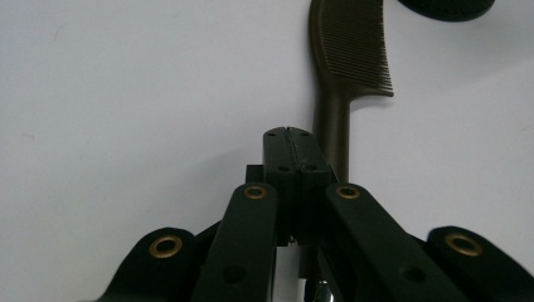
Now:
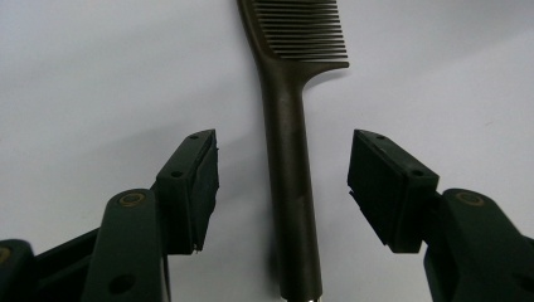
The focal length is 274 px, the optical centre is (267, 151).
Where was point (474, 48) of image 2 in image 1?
[486, 73]
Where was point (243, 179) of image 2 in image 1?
hidden
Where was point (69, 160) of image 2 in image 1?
[142, 161]
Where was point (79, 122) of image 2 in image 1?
[155, 130]
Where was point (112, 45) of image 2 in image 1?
[188, 75]
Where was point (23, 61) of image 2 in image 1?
[118, 87]
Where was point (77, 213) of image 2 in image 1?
[143, 208]
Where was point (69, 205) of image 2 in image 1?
[137, 201]
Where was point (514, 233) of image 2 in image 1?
on the gripper
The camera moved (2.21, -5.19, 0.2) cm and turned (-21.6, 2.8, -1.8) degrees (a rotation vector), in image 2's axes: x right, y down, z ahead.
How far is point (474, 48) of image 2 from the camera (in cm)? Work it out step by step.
Same point in image 1: (486, 73)
Lens distortion: small
With the camera's turn undone = (486, 73) rotated by (21.6, -2.8, 1.8) degrees = (510, -44)
Disparity in y = -44 - 48 = -92 px
Pixels from centre = -44 - 151 = -195 px
Depth = (focal length · move down - pixels from centre · move ahead) / disparity = (274 · (-5.19) - (-195) · 0.2) / (-92) = (-1422.06 - (-39)) / (-92) = -1383.06 / (-92) = 15.0 cm
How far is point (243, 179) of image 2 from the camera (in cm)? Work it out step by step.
Same point in image 1: hidden, so can't triangulate
Depth ≈ 13.4 cm
